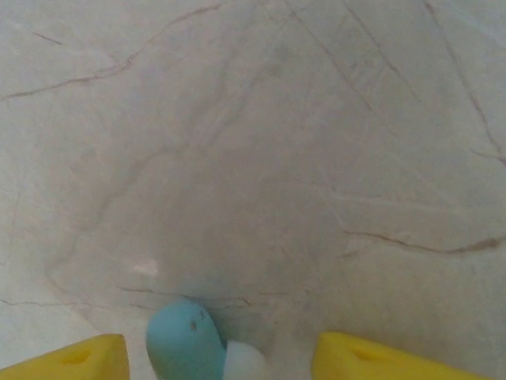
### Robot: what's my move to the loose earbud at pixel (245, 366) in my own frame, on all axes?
Right: 0.005 meters, down: 0.003 meters, back: 0.000 meters

